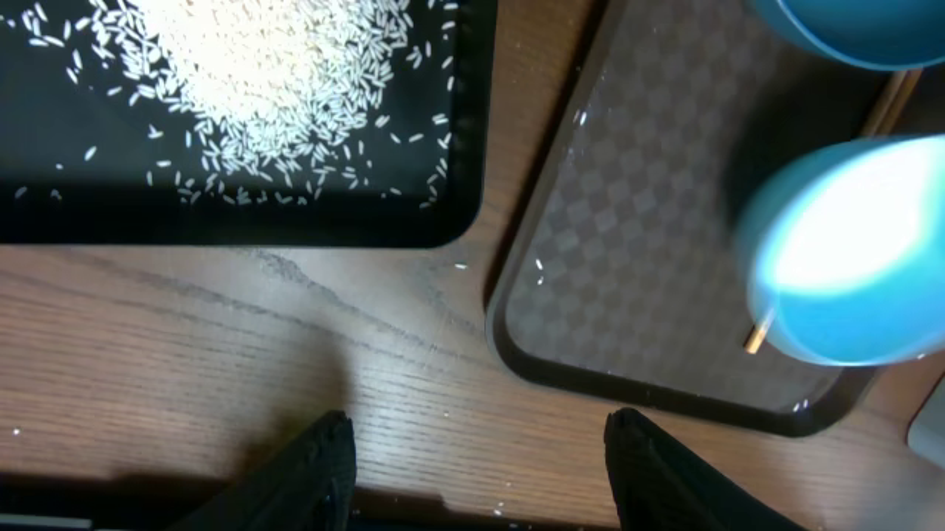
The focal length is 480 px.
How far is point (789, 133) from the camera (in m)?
0.28
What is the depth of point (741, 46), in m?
0.25
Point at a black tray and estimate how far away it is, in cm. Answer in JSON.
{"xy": [64, 118], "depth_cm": 20.3}
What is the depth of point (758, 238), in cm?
24.3
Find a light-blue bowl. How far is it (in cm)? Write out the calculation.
Pixel: (842, 226)
Opposite edges: (840, 145), (840, 365)
Size in pixels = 365 - 145 = 220 px
Real size ≈ 11.8 cm
Depth = focal length × real size / size in pixels = 480 × 11.8 / 220 = 25.7 cm
